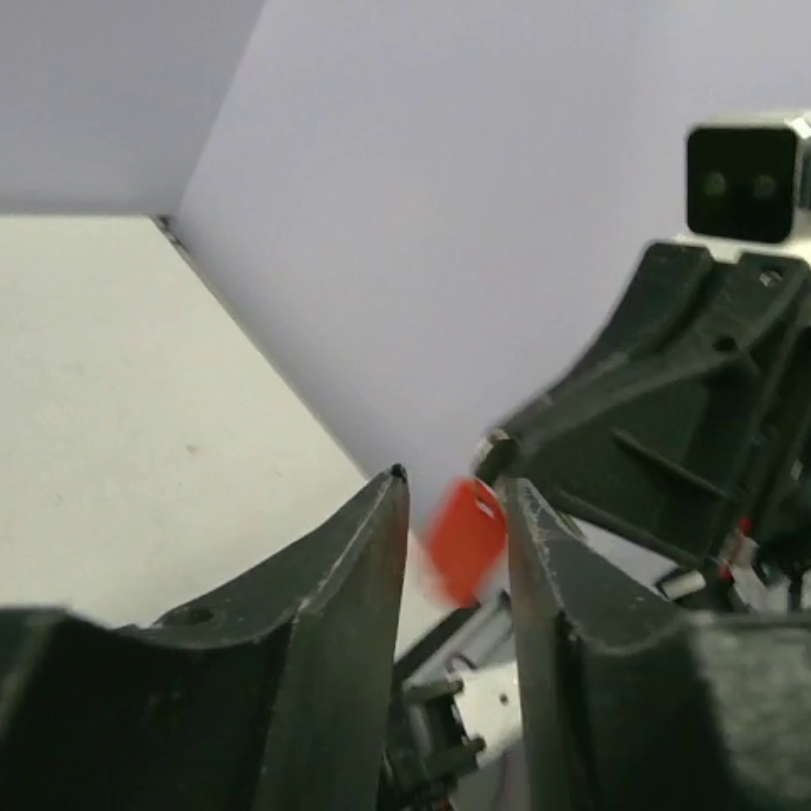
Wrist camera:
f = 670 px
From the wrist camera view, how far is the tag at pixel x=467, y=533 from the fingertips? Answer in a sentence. The gap from the gripper tips to the tag at pixel x=467, y=533 is around 1.3 cm.
